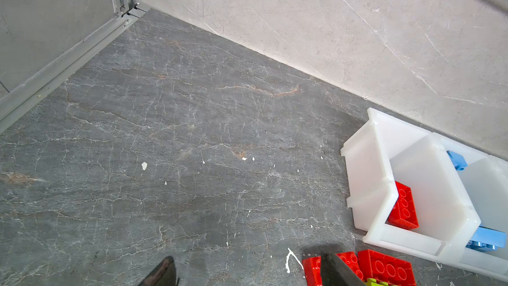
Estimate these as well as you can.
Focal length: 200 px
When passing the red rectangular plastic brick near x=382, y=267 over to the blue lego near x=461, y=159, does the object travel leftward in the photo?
no
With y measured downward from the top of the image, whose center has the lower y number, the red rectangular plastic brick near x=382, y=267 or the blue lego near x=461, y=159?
the blue lego
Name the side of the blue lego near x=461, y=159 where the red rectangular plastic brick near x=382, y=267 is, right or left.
left
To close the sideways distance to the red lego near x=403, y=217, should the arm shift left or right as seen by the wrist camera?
right
